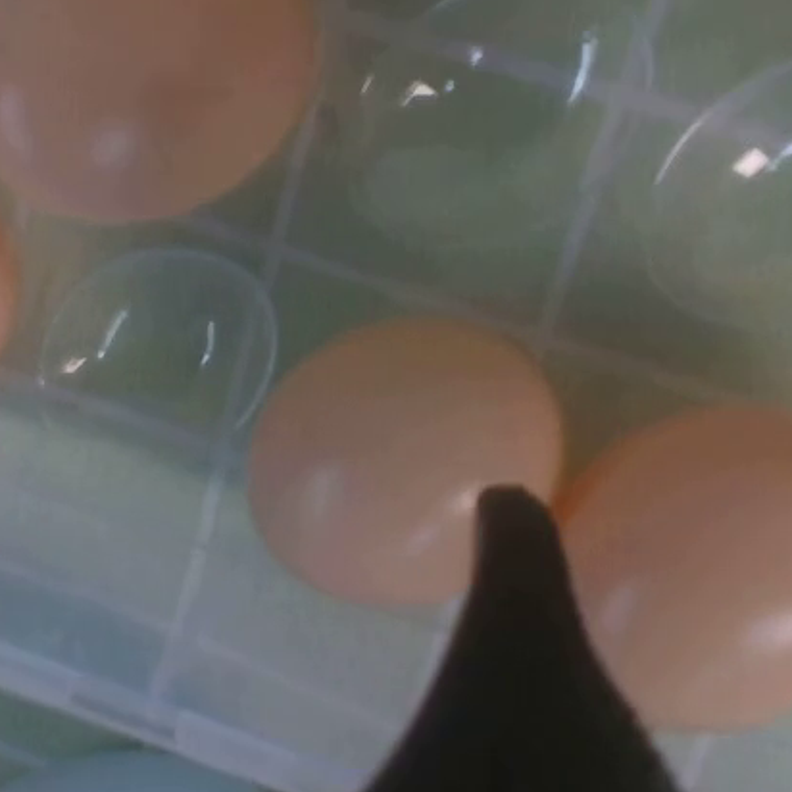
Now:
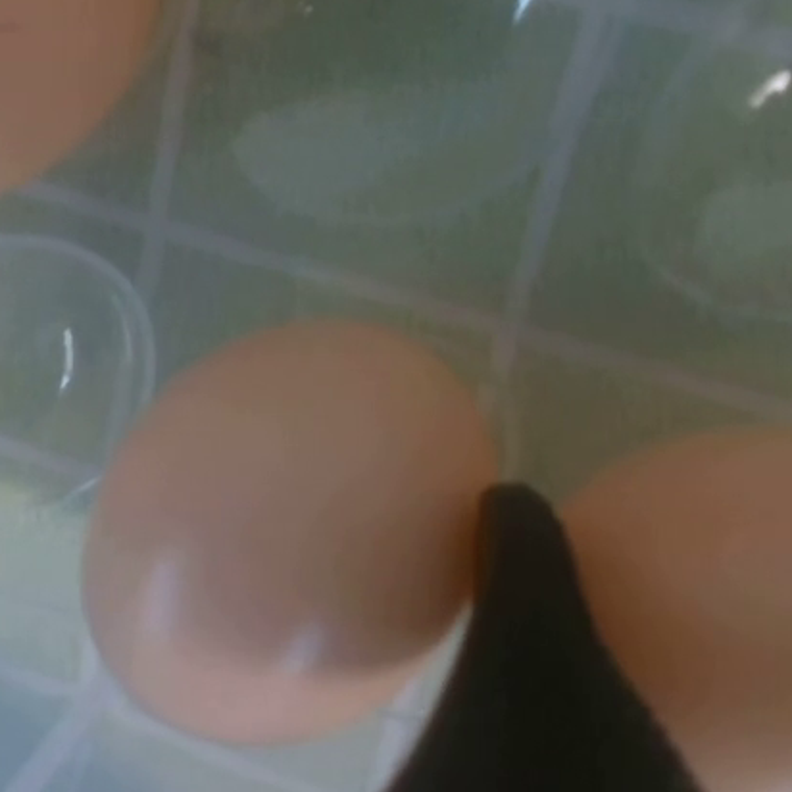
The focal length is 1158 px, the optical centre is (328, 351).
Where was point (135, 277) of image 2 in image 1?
[259, 287]
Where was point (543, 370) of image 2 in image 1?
[569, 366]
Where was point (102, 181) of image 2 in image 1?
[241, 213]
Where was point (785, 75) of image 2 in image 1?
[753, 152]
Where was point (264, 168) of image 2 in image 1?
[366, 207]
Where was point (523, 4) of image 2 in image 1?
[575, 93]
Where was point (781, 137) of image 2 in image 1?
[749, 198]
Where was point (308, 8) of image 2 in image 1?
[408, 92]
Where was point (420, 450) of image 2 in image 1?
[482, 408]
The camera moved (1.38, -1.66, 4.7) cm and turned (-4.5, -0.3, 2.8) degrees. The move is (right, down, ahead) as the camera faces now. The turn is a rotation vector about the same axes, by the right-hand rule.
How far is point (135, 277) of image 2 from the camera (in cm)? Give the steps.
Match in image 1: (259, 287)
Lens distortion: small
With the camera's turn undone = (259, 287) rotated by (4.5, 0.3, -2.8) degrees = (259, 199)
Shift in x = 259 - 135 = 124 px
Pixels from centre = 259 - 328 = -69 px
Depth = (focal length * move right - pixels from centre * move ahead) / shift = (1158 * 1.38 - (-69) * 4.7) / 124 = (1598.04 - (-324.3)) / 124 = 1922.34 / 124 = 15.5 cm
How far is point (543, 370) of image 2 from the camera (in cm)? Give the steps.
Match in image 1: (569, 366)
Lens distortion: small
With the camera's turn undone = (569, 366) rotated by (4.5, 0.3, -2.8) degrees = (574, 263)
Shift in y = 263 - 370 = -107 px
Pixels from centre = 263 - 351 = -88 px
Depth = (focal length * move down - pixels from centre * move ahead) / shift = (1158 * (-1.66) - (-88) * 4.7) / (-107) = (-1922.28 - (-413.6)) / (-107) = -1508.68 / (-107) = 14.1 cm
